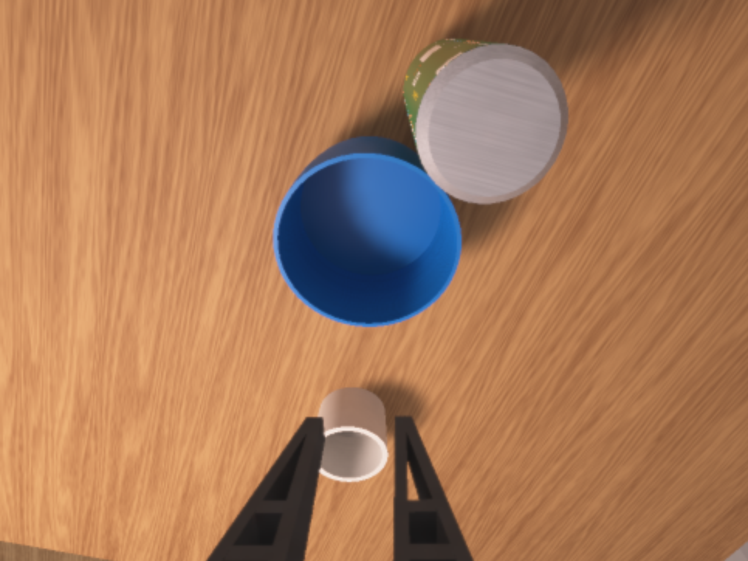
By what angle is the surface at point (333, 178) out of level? Approx. 0°
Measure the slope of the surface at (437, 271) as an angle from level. Approx. 88°
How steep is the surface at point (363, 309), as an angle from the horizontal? Approx. 89°
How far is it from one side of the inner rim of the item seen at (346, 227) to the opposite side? Approx. 9.8 centimeters
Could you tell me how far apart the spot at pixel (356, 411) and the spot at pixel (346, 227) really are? Approx. 14.5 centimeters
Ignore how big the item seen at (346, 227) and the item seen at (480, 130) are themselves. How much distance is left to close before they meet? Approx. 1.0 centimeters
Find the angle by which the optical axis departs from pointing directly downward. Approx. 28°
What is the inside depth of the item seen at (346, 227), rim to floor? Approx. 5.8 centimeters
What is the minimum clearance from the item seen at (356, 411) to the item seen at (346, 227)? Approx. 10.1 centimeters
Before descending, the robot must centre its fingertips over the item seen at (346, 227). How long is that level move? Approx. 2.3 centimeters
